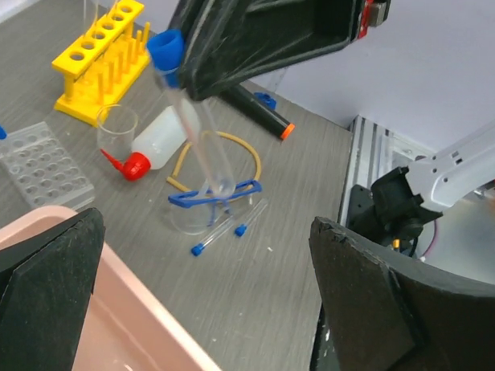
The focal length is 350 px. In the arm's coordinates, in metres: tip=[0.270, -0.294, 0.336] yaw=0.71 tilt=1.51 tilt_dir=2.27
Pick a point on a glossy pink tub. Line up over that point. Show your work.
Glossy pink tub: pixel (136, 339)
Where the gripper would land: (151, 333)
Error right in the picture ≈ -0.009 m
Error up in the picture ≈ 0.009 m
Picture right, in the arm's axes = (cos(yaw), sin(yaw)) = (cos(0.71), sin(0.71)) = (0.758, 0.652)
Picture up, in the arm's axes = (-sin(yaw), cos(yaw)) = (-0.652, 0.758)
Move = error right · picture right + error up · picture up = -0.009 · (0.758, 0.652) + 0.009 · (-0.652, 0.758) = (-0.013, 0.001) m
Goal = tip + move = (0.270, -0.294) + (-0.013, 0.001) = (0.257, -0.293) m
Length of the move = √((-0.013)² + 0.001²) = 0.013 m
Already lined up (within 0.02 m)? 0.013 < 0.02, so yes
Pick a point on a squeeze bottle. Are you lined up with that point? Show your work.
Squeeze bottle: pixel (161, 138)
Where the gripper would land: (151, 333)
Error right in the picture ≈ -0.008 m (measured parallel to the ground, though from here the point appears right of the landing spot)
Error up in the picture ≈ 0.288 m
Picture right, in the arm's axes = (cos(yaw), sin(yaw)) = (cos(0.71), sin(0.71)) = (0.758, 0.652)
Picture up, in the arm's axes = (-sin(yaw), cos(yaw)) = (-0.652, 0.758)
Move = error right · picture right + error up · picture up = -0.008 · (0.758, 0.652) + 0.288 · (-0.652, 0.758) = (-0.194, 0.213) m
Goal = tip + move = (0.270, -0.294) + (-0.194, 0.213) = (0.076, -0.081) m
Length of the move = √((-0.194)² + 0.213²) = 0.288 m
Lined up (within 0.02 m)? 0.288 ≥ 0.02, so no
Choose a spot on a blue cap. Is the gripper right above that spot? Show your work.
Blue cap: pixel (166, 43)
Where the gripper would land: (151, 333)
Error right in the picture ≈ -0.028 m (measured parallel to the ground, though from here the point appears right of the landing spot)
Error up in the picture ≈ 0.036 m
Picture right, in the arm's axes = (cos(yaw), sin(yaw)) = (cos(0.71), sin(0.71)) = (0.758, 0.652)
Picture up, in the arm's axes = (-sin(yaw), cos(yaw)) = (-0.652, 0.758)
Move = error right · picture right + error up · picture up = -0.028 · (0.758, 0.652) + 0.036 · (-0.652, 0.758) = (-0.045, 0.009) m
Goal = tip + move = (0.270, -0.294) + (-0.045, 0.009) = (0.225, -0.285) m
Length of the move = √((-0.045)² + 0.009²) = 0.046 m
Lined up (within 0.02 m)? 0.046 ≥ 0.02, so no
